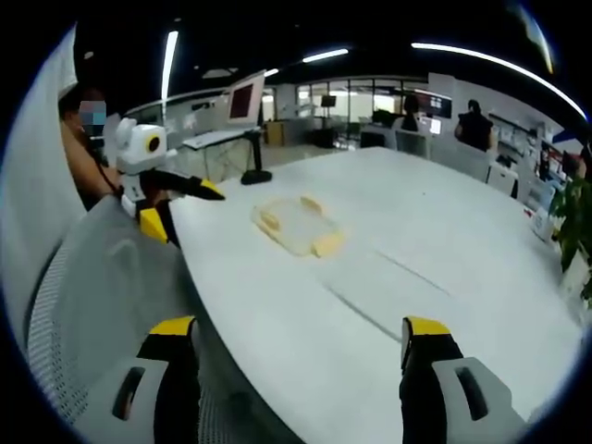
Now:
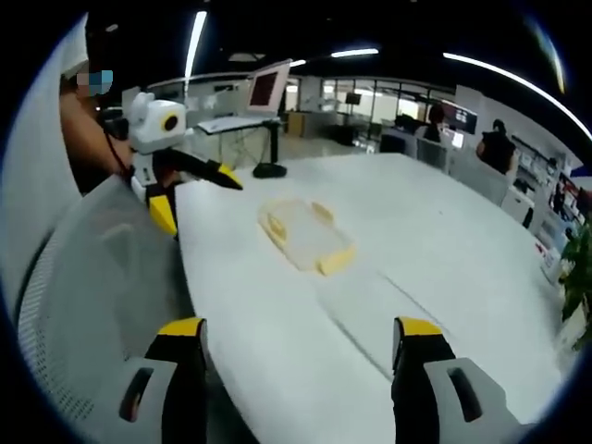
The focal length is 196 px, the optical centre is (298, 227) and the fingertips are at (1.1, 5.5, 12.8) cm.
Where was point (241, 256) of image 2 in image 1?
[241, 251]
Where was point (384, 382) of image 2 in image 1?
[390, 342]
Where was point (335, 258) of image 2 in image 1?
[329, 243]
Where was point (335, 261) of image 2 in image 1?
[329, 245]
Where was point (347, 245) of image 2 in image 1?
[339, 231]
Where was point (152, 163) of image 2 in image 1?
[139, 182]
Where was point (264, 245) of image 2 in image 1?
[259, 240]
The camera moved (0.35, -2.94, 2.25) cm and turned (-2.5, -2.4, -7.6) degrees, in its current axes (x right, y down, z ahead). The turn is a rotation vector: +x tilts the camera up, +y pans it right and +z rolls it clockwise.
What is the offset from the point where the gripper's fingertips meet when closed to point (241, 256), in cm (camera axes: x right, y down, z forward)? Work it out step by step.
In image 1: (241, 251)
Lens distortion: small
With the camera's turn undone = (241, 251) rotated by (2.5, 2.4, 7.6) degrees = (248, 235)
Disparity in y = 235 - 256 = -21 px
Pixels from centre = 235 - 227 = 8 px
Depth = (focal length * move down - pixels from centre * move ahead) / disparity = (196 * (-2.94) - 8 * 2.25) / (-21) = (-576.24 - 18) / (-21) = -594.24 / (-21) = 28.3 cm
Right of the camera ~ -8.5 cm
Down from the camera ~ 4.4 cm
From the fingertips = (right, down, depth) - fingertips = (-8.5, 4.4, 28.3) - (1.1, 5.5, 12.8) = (-9.6, -1.1, 15.5) cm
Between the fingers? no
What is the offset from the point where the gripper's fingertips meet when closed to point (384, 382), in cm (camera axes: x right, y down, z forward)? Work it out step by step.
In image 1: (390, 342)
Lens distortion: too large to triangulate
Estimated depth ~ 14.3 cm
Right of the camera ~ 9.0 cm
Down from the camera ~ 16.3 cm
From the fingertips = (right, down, depth) - fingertips = (9.0, 16.3, 14.3) - (1.1, 5.5, 12.8) = (7.9, 10.8, 1.5) cm
Between the fingers? no
